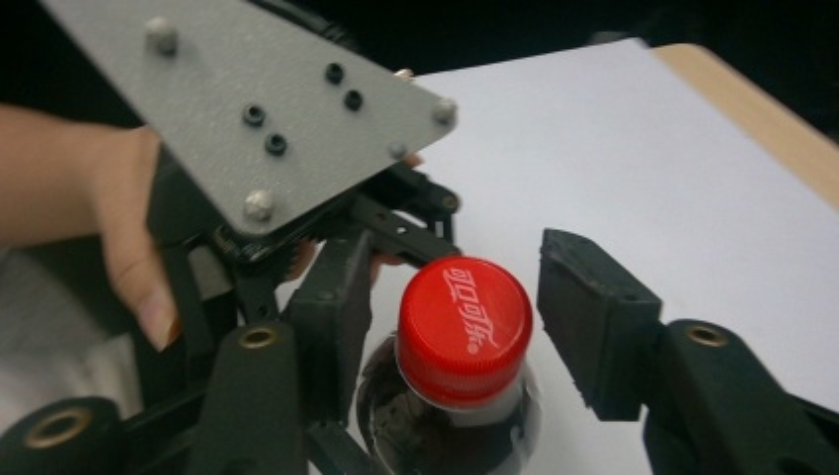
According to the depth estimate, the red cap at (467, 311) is 9.2 cm from the camera.
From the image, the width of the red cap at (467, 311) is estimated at 2.7 cm.
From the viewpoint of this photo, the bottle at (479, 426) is 12.0 cm away.
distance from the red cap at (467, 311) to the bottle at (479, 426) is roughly 4.6 cm
